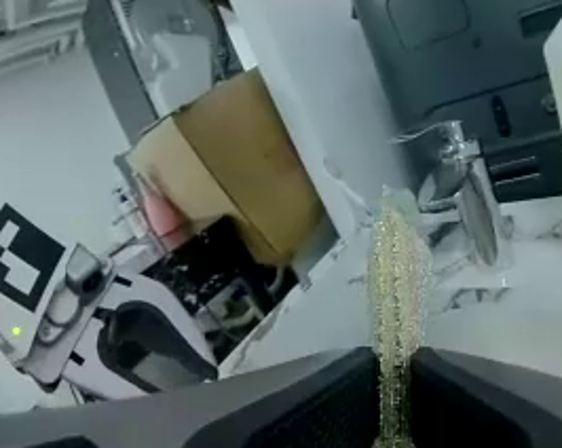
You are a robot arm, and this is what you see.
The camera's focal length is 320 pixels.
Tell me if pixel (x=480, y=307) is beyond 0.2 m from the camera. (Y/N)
Y

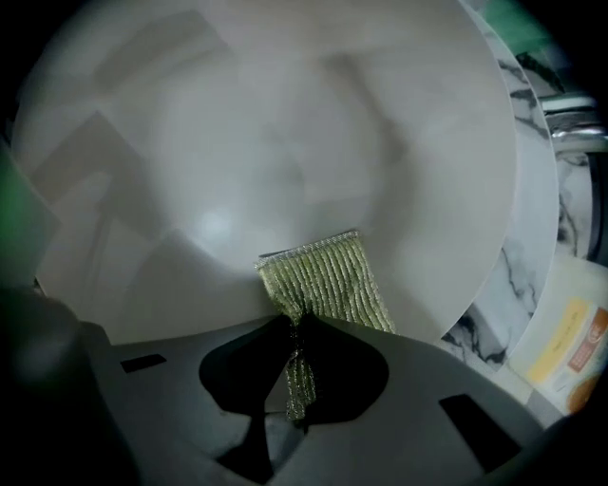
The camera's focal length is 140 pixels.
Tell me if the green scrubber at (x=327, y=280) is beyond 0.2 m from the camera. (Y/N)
N

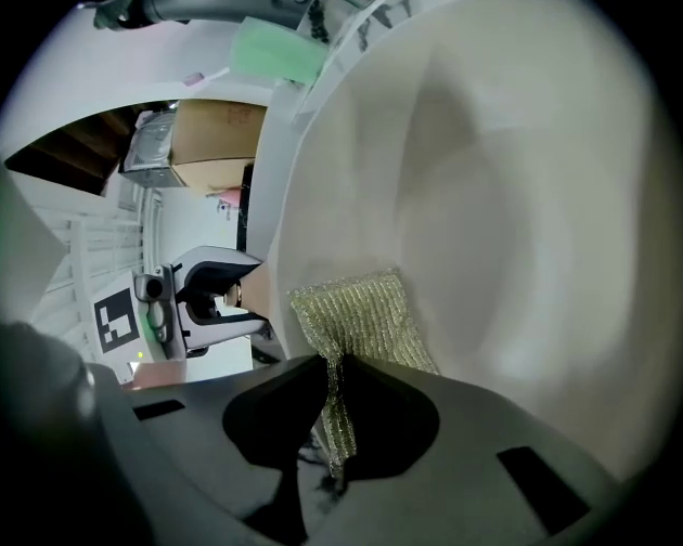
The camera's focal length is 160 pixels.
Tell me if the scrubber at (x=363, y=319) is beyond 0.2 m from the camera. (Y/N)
N

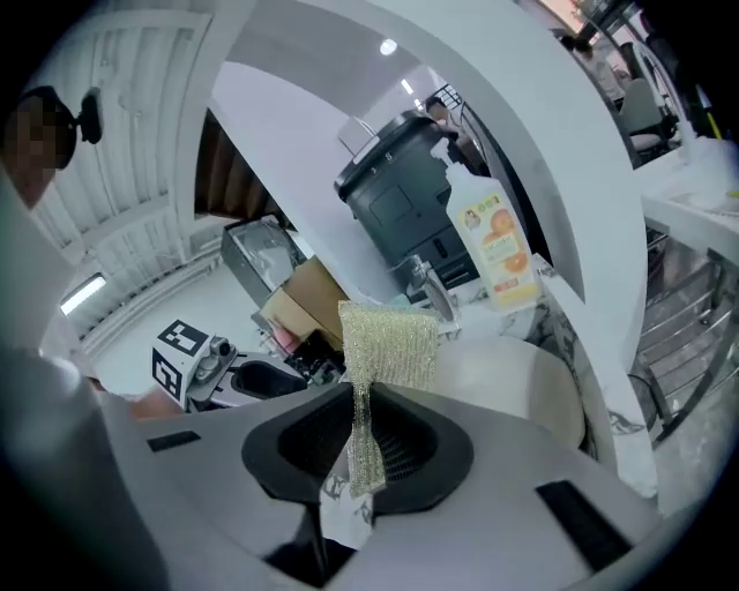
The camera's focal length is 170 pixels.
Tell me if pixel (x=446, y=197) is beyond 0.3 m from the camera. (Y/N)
Y

